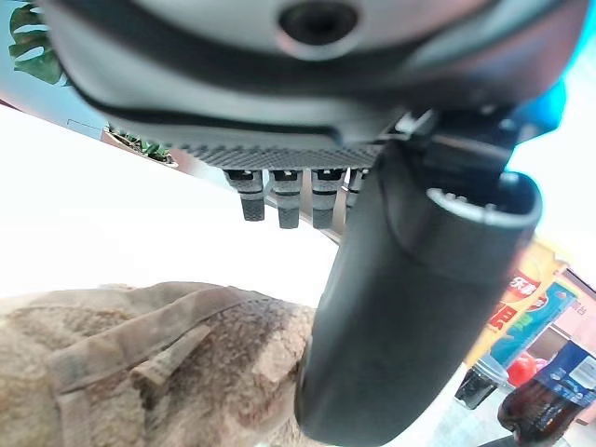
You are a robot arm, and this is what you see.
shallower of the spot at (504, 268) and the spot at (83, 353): the spot at (504, 268)
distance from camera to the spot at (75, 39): 4 centimetres
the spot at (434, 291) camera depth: 6 centimetres
